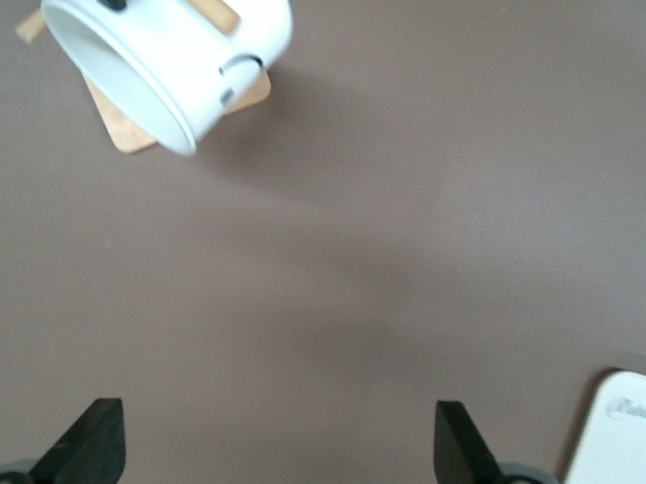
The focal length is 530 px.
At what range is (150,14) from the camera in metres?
0.22

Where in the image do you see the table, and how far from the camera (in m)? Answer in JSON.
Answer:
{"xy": [445, 171], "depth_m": 0.564}

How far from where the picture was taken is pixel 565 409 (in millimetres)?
627

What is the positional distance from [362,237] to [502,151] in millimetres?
179

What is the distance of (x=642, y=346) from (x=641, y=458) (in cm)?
14.2

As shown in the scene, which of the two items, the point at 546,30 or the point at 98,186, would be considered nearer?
the point at 98,186

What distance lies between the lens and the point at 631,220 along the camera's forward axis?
1.997 feet

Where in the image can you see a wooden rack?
(127, 128)

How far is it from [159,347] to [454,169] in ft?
1.18

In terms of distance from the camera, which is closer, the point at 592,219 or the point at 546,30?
the point at 546,30

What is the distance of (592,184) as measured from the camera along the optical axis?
0.59m

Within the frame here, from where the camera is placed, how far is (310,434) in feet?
1.90

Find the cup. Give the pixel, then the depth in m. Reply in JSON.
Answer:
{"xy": [181, 27], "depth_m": 0.227}

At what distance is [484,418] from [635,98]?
0.40 m

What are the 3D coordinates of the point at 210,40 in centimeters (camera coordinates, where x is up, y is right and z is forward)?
(9.1, -5.1, 23.5)

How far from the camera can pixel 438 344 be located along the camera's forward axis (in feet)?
1.93

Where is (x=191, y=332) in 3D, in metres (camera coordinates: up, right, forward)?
(-0.093, -0.136, 0.541)

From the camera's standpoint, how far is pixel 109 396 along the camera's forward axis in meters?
0.54

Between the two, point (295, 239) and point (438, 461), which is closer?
point (438, 461)

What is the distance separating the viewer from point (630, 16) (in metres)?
0.57
